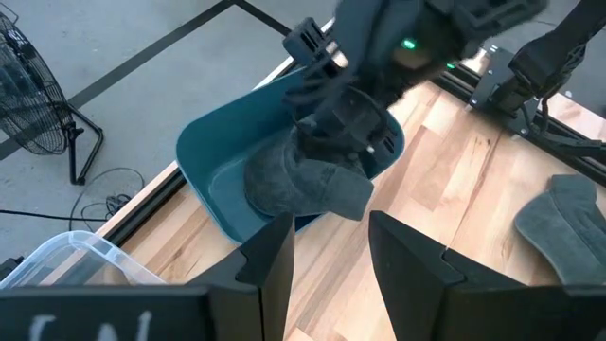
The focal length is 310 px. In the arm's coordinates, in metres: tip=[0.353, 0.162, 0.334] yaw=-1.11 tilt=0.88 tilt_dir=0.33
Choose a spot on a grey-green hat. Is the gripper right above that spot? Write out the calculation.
Grey-green hat: at (294, 180)
Spot straight below the gripper: (276, 316)
Offset right in the image ≈ 0.010 m
Offset up in the image ≈ 0.139 m
Image right, in the arm's axes = (cos(yaw), sin(yaw)) = (cos(-1.11), sin(-1.11)) = (0.445, -0.896)
Image up, in the arm's axes = (-sin(yaw), cos(yaw)) = (0.896, 0.445)
Move = offset right × image right + offset up × image up = 0.010 × (0.445, -0.896) + 0.139 × (0.896, 0.445) = (0.129, 0.053) m
New position = tip + move = (0.353, 0.162) + (0.129, 0.053) = (0.482, 0.215) m
Length of the move = √(0.129² + 0.053²) = 0.139 m
Lined up (within 0.02 m)? 0.139 ≥ 0.02, so no
